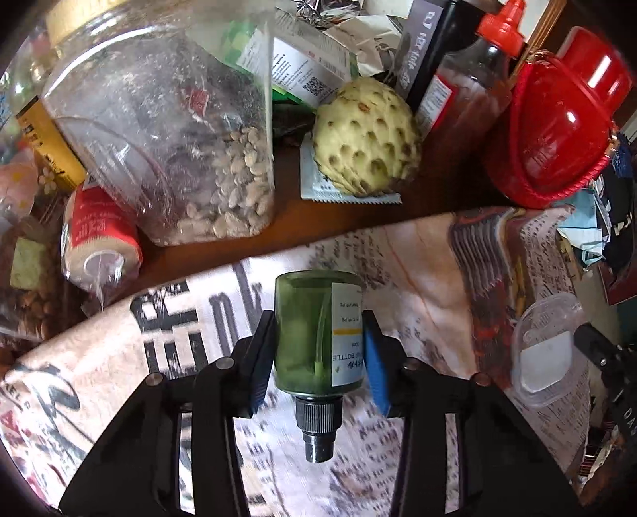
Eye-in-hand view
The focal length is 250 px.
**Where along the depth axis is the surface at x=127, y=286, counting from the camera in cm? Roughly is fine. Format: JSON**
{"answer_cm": 11}

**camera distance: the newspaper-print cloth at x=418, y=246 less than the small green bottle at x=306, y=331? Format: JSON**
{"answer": false}

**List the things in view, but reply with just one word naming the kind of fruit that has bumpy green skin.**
Cherimoya

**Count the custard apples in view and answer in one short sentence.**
There is one custard apple in view.

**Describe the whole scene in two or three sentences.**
A black two-fingered gripper is around an upside-down bottle above a cloth printed like a newspaper. Behind it is a cluttered brown surface with a clear jar, a bumpy green fruit, a bottle with a red cap and a shiny red container. A small clear plastic container lies on the cloth to the right.

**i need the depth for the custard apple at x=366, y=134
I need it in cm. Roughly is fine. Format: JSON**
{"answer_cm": 10}

